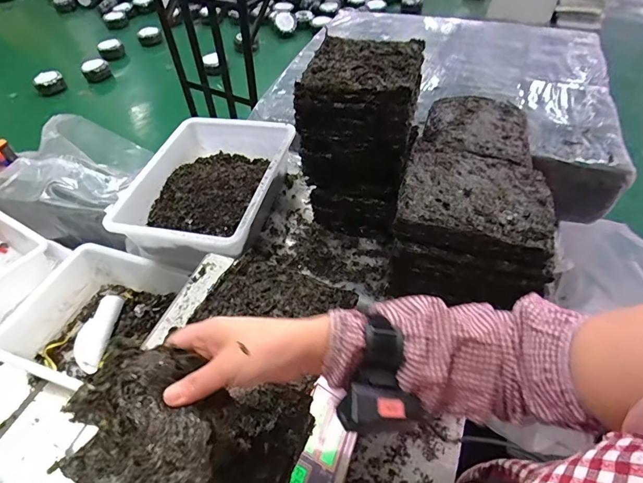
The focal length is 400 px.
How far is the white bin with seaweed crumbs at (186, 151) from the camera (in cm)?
84.7
